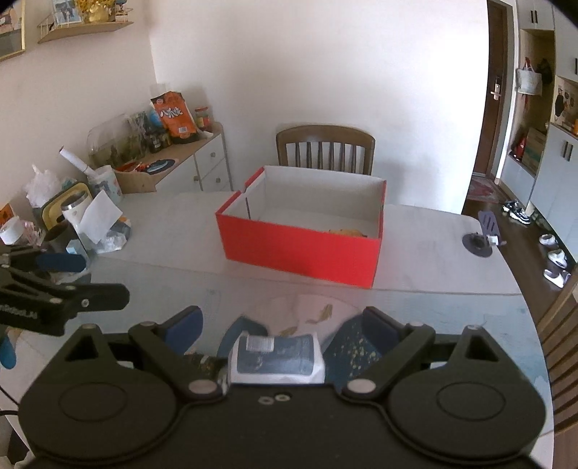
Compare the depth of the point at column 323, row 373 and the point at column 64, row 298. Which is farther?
The point at column 323, row 373
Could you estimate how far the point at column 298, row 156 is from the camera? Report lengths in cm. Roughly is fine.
124 cm
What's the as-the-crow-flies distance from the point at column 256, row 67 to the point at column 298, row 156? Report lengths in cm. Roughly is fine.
48 cm
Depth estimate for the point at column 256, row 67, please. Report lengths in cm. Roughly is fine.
102 cm
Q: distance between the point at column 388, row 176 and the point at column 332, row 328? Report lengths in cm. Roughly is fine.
108 cm
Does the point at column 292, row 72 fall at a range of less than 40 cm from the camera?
No
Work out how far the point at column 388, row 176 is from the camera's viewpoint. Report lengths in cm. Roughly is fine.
124 cm
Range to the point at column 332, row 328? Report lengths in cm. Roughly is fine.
39 cm
